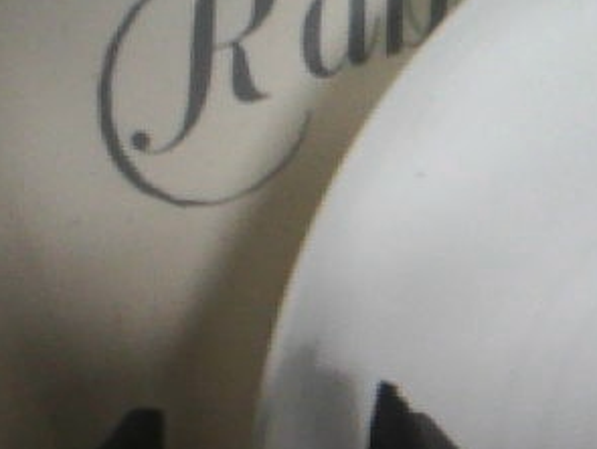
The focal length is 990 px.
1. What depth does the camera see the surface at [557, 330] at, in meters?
The surface at [557, 330] sits about 0.144 m away.
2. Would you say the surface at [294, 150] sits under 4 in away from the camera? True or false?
false
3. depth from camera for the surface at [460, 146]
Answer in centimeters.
Close to 13.6 cm.
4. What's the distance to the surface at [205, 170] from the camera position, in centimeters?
It's about 13.1 cm away.
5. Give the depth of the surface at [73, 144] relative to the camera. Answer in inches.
I'd estimate 5.0 in.
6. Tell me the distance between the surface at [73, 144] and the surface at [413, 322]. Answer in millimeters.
Approximately 51 mm.
